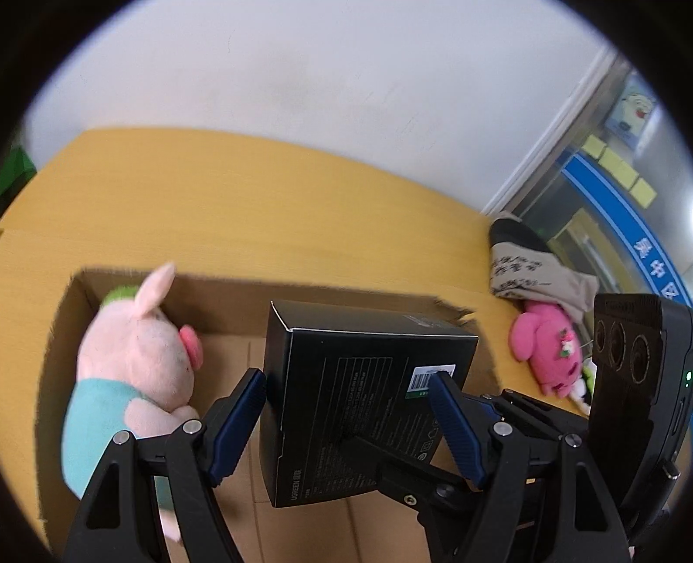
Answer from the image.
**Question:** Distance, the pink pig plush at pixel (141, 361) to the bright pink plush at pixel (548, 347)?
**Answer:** ~56.5 cm

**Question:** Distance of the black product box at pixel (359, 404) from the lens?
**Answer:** ~10.6 cm

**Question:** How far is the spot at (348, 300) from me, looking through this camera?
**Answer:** ~24.8 cm

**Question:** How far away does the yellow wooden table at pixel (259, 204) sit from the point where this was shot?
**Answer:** ~38.6 cm

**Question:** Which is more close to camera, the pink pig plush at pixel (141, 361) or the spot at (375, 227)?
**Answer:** the pink pig plush at pixel (141, 361)

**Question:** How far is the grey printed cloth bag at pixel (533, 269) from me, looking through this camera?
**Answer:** ~48.0 cm

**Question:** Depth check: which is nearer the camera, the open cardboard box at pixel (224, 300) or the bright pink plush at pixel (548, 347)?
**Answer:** the open cardboard box

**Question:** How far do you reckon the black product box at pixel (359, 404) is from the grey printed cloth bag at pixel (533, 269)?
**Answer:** ~55.5 cm

